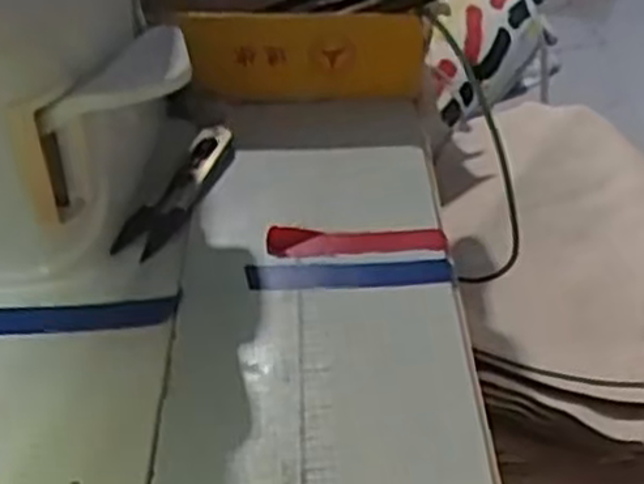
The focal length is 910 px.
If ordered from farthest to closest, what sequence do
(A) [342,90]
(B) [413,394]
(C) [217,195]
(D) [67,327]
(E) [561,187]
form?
(E) [561,187] → (A) [342,90] → (C) [217,195] → (D) [67,327] → (B) [413,394]

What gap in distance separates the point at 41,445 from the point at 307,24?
0.870ft

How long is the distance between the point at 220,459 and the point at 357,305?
98 mm

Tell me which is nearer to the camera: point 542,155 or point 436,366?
point 436,366

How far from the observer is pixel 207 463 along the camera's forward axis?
12.69 inches

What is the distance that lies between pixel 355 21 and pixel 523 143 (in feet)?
1.11

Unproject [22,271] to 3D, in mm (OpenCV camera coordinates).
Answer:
(-125, 13, 405)

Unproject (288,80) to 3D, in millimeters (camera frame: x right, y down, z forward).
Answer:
(-18, -90, 526)

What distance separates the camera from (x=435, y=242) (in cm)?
42.3

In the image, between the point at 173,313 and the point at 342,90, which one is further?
the point at 342,90

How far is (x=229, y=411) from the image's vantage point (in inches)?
13.58

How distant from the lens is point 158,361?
1.206 ft

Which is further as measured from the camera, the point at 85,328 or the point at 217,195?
the point at 217,195

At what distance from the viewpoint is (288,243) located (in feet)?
1.38

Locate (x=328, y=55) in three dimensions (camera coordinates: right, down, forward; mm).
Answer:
(5, -102, 513)

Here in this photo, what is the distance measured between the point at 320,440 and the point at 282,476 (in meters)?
0.02

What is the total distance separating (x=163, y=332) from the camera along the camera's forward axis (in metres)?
0.38

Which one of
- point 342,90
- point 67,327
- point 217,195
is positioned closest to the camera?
point 67,327

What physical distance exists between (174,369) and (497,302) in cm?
32.7

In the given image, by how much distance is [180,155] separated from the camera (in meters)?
0.49

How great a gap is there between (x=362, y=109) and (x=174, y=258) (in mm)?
164

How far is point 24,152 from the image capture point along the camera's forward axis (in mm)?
366

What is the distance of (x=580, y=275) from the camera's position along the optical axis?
2.167ft
